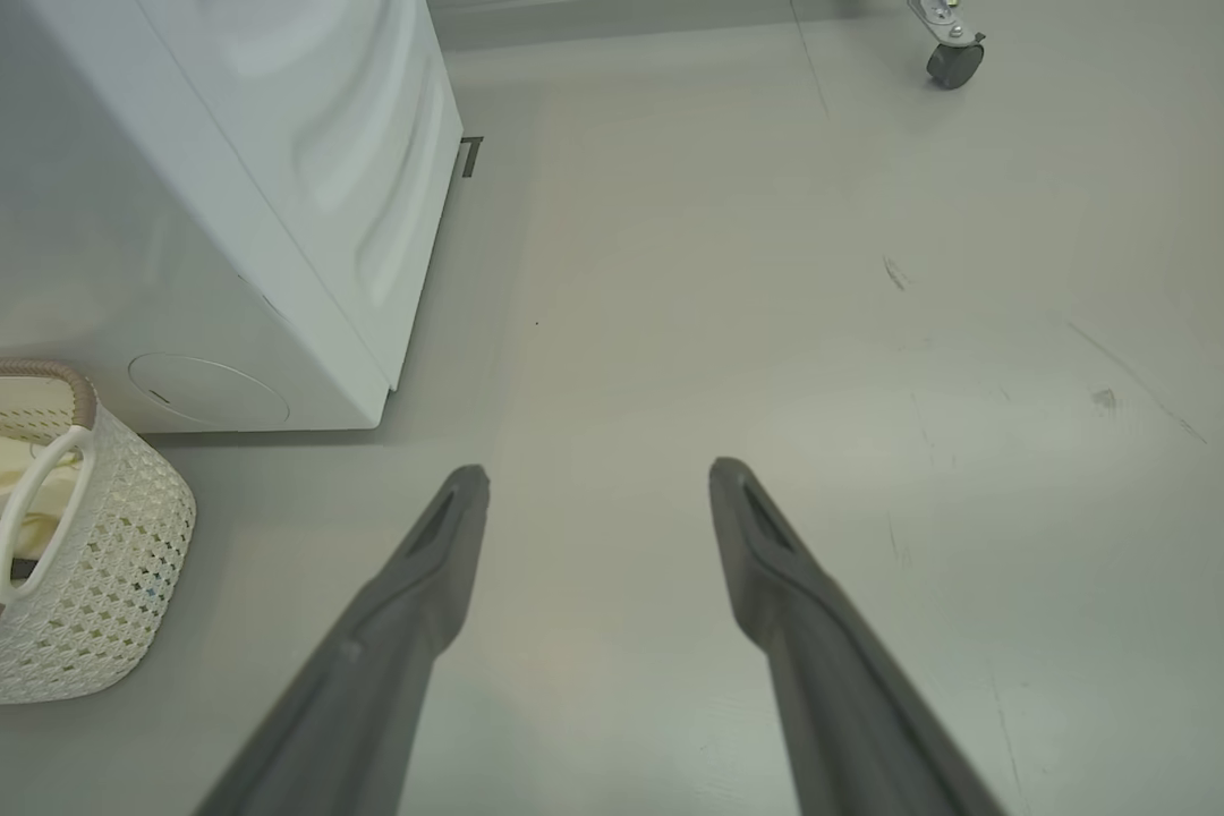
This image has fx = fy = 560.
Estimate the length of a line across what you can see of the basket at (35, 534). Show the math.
Physical span ≈ 22.8 cm
Edge pixels: (35, 360), (35, 700)
Span in the image = 700 − 360 = 340 px
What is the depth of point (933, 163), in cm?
62.4
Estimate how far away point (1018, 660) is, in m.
0.36
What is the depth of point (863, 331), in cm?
51.3
